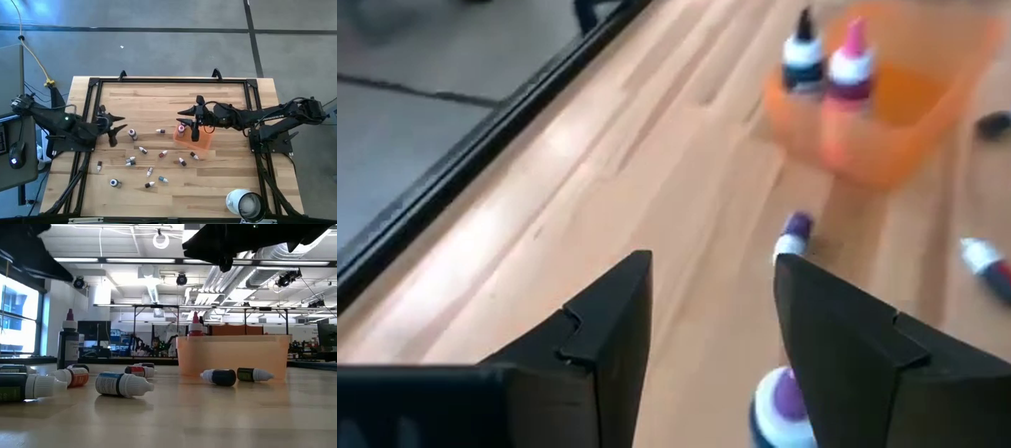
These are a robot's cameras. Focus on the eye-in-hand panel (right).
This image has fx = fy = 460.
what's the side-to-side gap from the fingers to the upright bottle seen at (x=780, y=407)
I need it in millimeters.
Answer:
25 mm to the right, roughly.
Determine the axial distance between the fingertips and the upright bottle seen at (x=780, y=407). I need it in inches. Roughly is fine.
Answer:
About 1 in along the axis.
